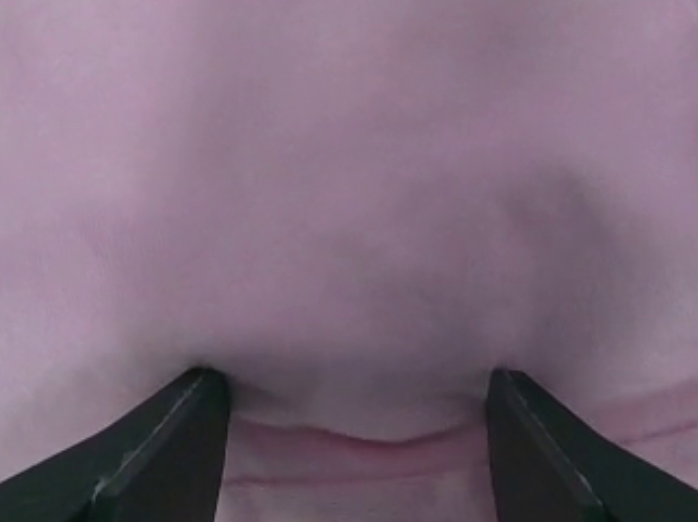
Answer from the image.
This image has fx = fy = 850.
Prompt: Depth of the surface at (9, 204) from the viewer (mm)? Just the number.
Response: 146

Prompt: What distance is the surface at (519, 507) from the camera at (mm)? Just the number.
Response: 119

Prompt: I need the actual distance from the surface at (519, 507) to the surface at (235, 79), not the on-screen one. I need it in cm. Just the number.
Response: 8.1

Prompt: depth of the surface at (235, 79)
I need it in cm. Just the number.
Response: 14.1

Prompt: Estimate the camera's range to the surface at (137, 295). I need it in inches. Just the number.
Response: 5.7

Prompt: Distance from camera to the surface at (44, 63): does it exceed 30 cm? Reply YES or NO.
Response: NO

